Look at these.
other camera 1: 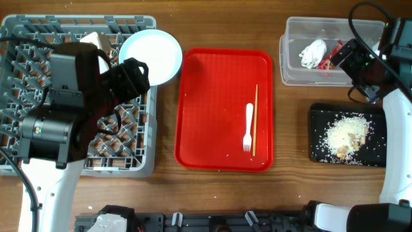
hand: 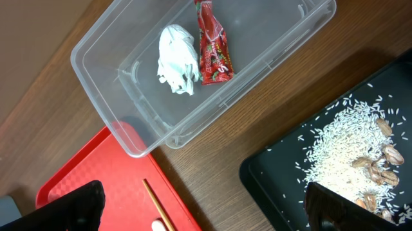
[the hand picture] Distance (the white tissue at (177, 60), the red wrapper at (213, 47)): 5.8 cm
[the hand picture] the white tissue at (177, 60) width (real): 6.2 cm
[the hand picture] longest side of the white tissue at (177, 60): 10.1 cm
